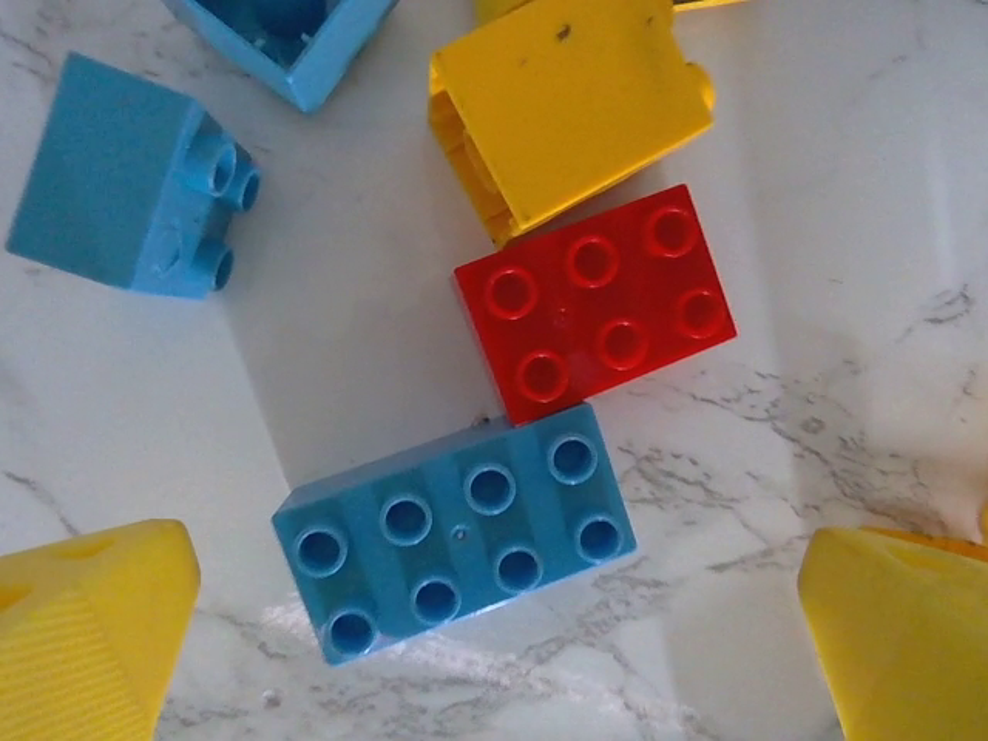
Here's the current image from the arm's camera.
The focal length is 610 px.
Query: Align with the red lego: left or right?
Result: To reach the red lego, the hand has to go right.
Query: How far must I push the gripper forward so the fingertips line up with the yellow block @ (564, 96)?
Result: The approach depth from the fingertips to the yellow block @ (564, 96) is about 40 millimetres.
Query: The gripper should point straight at the yellow block @ (564, 96). How far must it move in each in-plane direction?
Result: The sideways and vertical offset from the gripper's axis to the yellow block @ (564, 96) is 10 millimetres right and 63 millimetres up.
Query: Give the depth of the red lego relative to the camera.
Result: Along the camera's viewing axis, the red lego is 111 millimetres out.
Query: Is the blue brick @ (426, 536) sitting left or right of the fingertips?
Result: To reach the blue brick @ (426, 536), the hand has to go left.
Query: Relative to the claw's center line in the wrist camera, how far up or down is the red lego?
Result: Aligning the fingers with the red lego, as seen in the wrist camera, takes a vertical move of 28 millimetres up.
